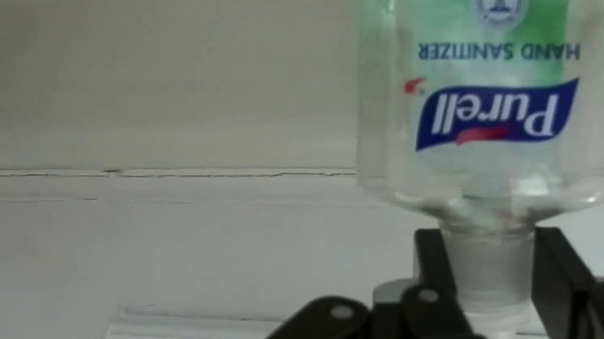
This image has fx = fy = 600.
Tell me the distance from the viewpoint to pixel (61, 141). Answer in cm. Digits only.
32.2
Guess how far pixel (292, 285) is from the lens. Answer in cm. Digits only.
27.7
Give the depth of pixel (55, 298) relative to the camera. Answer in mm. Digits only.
320
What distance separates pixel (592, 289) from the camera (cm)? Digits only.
11.8
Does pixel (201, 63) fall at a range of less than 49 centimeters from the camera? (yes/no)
yes
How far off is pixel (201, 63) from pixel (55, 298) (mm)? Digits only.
141
